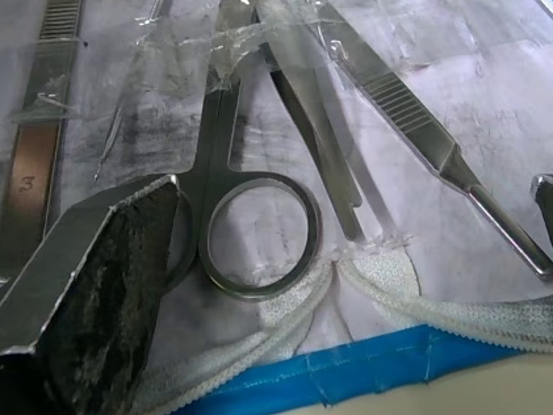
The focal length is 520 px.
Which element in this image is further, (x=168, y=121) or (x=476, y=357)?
(x=168, y=121)

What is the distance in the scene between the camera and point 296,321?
92 mm

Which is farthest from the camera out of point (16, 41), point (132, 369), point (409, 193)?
point (16, 41)

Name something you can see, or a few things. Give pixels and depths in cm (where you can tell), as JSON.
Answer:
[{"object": "ring-handled scissors", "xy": [216, 139]}, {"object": "flat scalpel handle", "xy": [38, 113], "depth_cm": 12.3}]

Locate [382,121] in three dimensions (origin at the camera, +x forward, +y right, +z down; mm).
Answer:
(117, 24, -20)

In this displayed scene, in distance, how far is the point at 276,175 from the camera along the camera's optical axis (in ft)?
0.353

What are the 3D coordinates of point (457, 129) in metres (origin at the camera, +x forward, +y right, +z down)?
(0.114, 0.041, -0.018)

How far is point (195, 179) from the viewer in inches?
4.24

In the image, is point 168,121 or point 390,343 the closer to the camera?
point 390,343

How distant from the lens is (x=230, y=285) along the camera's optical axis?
0.093m

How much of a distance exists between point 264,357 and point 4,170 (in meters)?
0.068

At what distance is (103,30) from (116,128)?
0.038m

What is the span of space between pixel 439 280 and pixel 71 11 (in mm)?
122

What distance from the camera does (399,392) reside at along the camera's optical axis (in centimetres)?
8.6

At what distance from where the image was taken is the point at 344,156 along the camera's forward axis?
0.365ft

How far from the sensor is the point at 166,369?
0.089 metres

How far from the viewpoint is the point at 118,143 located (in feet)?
0.381

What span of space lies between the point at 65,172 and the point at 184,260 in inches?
1.40
